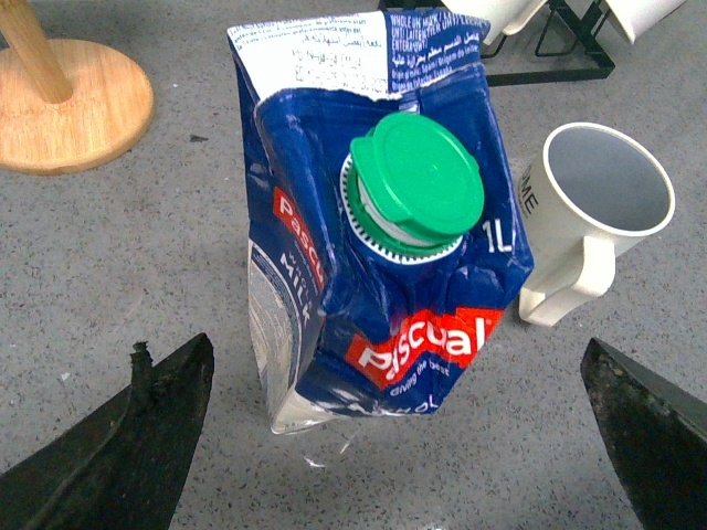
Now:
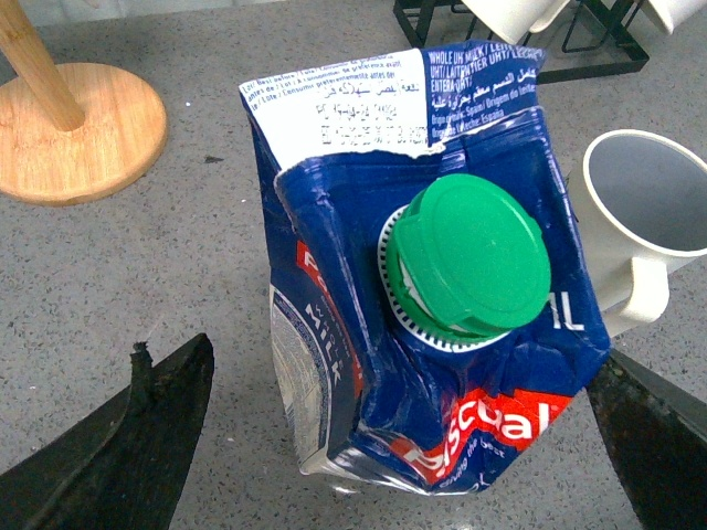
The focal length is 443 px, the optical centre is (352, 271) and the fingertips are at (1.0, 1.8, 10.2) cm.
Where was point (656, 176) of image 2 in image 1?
[611, 167]
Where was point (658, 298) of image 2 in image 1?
[605, 273]
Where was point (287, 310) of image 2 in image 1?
[264, 265]
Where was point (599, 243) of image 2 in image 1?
[556, 225]
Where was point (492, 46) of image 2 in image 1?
[445, 14]
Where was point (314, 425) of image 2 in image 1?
[285, 373]
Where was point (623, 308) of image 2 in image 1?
[574, 283]
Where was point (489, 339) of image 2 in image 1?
[433, 254]
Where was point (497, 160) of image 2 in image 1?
[445, 109]
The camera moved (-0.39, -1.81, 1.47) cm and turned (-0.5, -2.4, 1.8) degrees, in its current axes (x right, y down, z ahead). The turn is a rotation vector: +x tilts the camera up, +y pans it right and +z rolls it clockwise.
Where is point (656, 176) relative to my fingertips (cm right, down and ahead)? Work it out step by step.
Same point in image 1: (611, 167)
Lens distortion: small
Corrected for the turn = (611, 167) rotated by (0.5, 2.4, -1.8) degrees = (634, 152)
Shift in y = 152 - 176 = -24 px
Pixels from centre = 152 - 271 = -119 px
Depth = (focal length × move down - pixels from centre × move ahead) / shift = (443 × (-1.81) - (-119) × 1.47) / (-24) = (-801.83 - (-174.93)) / (-24) = -626.9 / (-24) = 26.1 cm
Right of the camera ≈ 18.2 cm
Down from the camera ≈ -5.7 cm
Offset = (right, down, depth) - fingertips = (18.2, -5.7, 26.1) - (1.0, 1.8, 10.2) = (17.2, -7.5, 15.9) cm
Would closing now pinch that exact spot? no
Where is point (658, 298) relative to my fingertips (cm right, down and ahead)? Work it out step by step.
Same point in image 1: (605, 273)
Lens distortion: small
Corrected for the turn = (605, 273) rotated by (0.5, 2.4, -1.8) degrees = (630, 261)
Shift in y = 261 - 298 = -37 px
Pixels from centre = 261 - 271 = -10 px
Depth = (focal length × move down - pixels from centre × move ahead) / shift = (443 × (-1.81) - (-10) × 1.47) / (-37) = (-801.83 - (-14.7)) / (-37) = -787.13 / (-37) = 21.3 cm
Right of the camera ≈ 14.9 cm
Down from the camera ≈ 1.3 cm
Offset = (right, down, depth) - fingertips = (14.9, 1.3, 21.3) - (1.0, 1.8, 10.2) = (13.9, -0.5, 11.1) cm
Would closing now pinch that exact spot? no
